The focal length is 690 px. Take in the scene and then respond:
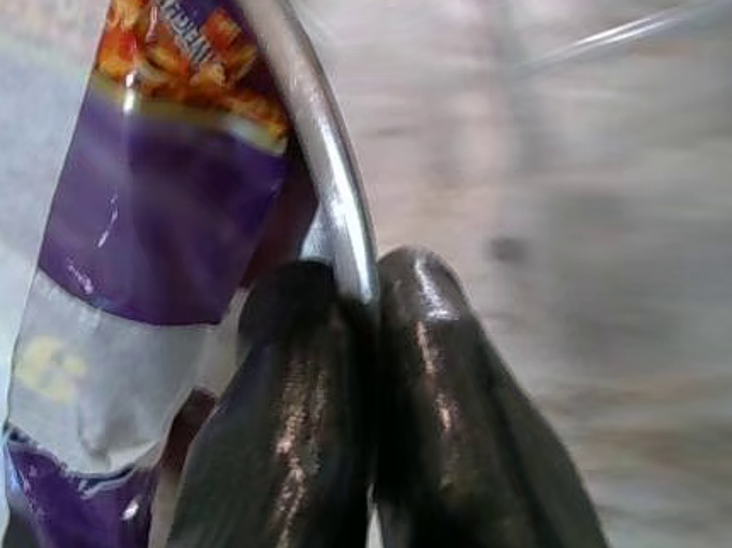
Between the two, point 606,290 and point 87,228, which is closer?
point 87,228

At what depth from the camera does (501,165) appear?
1029 mm

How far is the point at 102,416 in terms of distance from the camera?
0.109m

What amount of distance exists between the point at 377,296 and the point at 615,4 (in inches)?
41.79

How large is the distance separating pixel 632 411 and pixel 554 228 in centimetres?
24.7

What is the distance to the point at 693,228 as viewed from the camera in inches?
34.15

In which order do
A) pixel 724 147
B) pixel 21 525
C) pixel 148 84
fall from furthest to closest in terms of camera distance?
pixel 724 147 > pixel 21 525 > pixel 148 84

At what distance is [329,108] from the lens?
9.2 centimetres

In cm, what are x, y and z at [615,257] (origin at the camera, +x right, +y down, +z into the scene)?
(30.7, -2.1, 89.4)

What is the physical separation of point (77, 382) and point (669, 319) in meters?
0.851

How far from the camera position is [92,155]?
0.098m

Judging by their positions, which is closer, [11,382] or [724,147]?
[11,382]

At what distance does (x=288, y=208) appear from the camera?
0.343 feet

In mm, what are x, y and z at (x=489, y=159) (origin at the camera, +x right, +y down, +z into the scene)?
(181, -171, 1047)

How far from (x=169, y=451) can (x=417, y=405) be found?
60mm

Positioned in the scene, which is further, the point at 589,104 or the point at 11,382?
the point at 589,104

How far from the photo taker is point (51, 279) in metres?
0.105

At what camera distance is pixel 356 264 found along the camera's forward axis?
0.091 metres

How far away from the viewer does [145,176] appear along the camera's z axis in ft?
0.318

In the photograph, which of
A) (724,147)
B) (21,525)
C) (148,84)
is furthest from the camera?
(724,147)

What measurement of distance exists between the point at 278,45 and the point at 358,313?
37mm

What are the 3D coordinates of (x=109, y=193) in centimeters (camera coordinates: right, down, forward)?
(-3.8, -1.2, 9.8)

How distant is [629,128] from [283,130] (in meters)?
0.924
